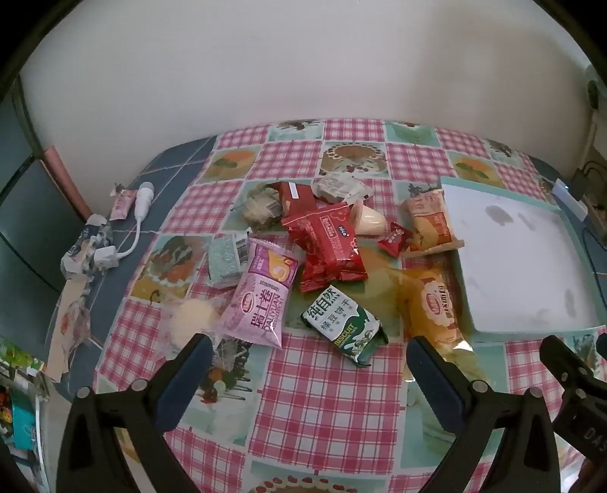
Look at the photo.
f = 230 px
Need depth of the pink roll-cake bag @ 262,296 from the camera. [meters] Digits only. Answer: 0.206
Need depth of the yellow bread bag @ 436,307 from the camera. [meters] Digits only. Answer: 0.169
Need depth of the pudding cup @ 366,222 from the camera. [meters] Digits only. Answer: 0.251
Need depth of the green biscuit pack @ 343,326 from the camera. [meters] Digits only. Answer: 0.194
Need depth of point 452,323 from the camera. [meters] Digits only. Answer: 0.163
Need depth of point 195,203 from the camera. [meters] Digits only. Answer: 0.373
